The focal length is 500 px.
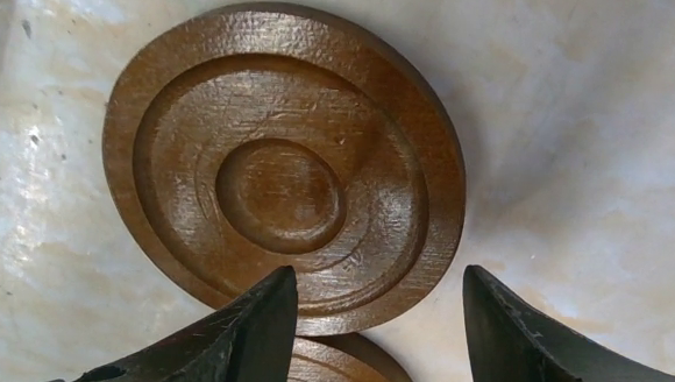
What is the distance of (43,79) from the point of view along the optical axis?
0.536 ft

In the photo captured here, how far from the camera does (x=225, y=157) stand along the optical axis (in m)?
0.154

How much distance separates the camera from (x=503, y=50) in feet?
0.417

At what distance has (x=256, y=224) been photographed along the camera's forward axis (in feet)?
0.542

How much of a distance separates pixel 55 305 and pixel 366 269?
0.139 m

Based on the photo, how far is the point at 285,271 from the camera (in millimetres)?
139

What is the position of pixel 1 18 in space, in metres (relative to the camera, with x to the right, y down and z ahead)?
(-0.095, -0.049, 0.155)

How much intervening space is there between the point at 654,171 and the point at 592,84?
0.033 metres

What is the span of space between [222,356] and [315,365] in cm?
11.2

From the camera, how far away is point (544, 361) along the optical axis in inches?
3.03

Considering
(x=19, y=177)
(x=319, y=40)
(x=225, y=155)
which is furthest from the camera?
(x=19, y=177)

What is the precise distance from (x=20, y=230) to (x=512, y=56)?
0.185 meters

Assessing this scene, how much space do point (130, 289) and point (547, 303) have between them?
156 millimetres

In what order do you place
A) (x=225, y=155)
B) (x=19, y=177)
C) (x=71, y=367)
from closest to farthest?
(x=225, y=155) → (x=19, y=177) → (x=71, y=367)

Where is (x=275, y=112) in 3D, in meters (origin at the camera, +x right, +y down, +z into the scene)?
(-0.017, -0.022, 0.143)

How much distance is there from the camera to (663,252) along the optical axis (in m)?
0.144

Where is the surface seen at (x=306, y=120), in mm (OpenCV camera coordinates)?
(-8, -19, 142)

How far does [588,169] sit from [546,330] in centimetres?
6.5

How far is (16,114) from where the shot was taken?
0.172 metres

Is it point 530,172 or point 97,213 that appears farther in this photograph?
point 97,213

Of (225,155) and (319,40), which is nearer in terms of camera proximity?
(319,40)

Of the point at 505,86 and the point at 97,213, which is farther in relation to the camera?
the point at 97,213

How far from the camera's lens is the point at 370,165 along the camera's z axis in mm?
144
